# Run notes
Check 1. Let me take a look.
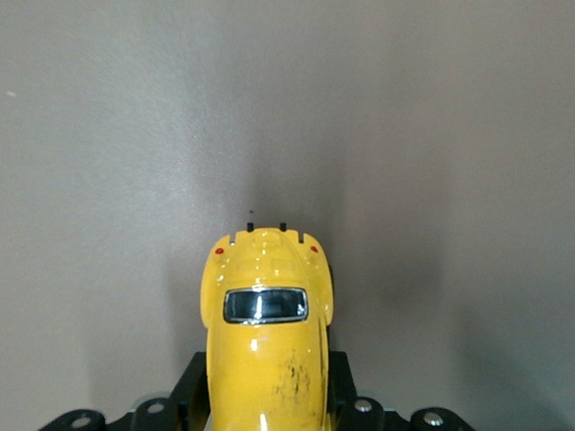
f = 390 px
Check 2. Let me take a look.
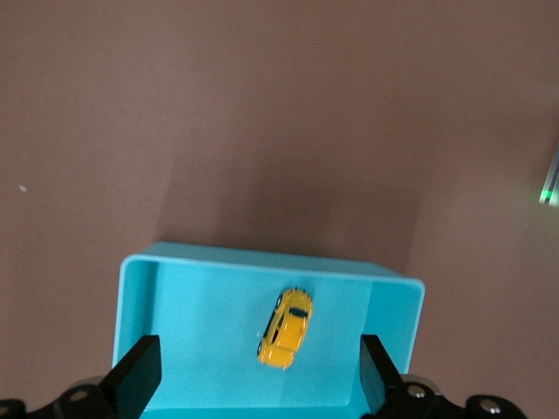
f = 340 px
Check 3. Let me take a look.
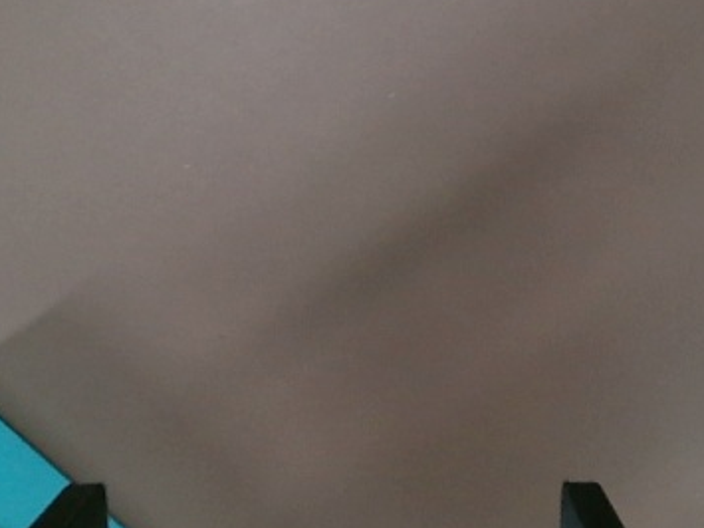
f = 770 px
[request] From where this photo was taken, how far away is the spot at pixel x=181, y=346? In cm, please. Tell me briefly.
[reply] Looks like 56.5 centimeters.
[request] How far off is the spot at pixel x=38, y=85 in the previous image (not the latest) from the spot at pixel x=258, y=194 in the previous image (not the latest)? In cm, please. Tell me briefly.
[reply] About 26.5 centimeters.
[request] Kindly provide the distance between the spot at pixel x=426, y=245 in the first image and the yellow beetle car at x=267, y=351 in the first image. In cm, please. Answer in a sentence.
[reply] The distance is about 12.7 centimeters.
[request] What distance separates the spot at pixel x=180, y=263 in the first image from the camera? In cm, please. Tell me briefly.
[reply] About 20.1 centimeters from the camera.
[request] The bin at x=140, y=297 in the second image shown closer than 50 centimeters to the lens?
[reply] yes
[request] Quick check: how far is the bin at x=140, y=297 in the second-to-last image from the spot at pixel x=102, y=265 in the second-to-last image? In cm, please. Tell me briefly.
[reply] Roughly 6.7 centimeters.
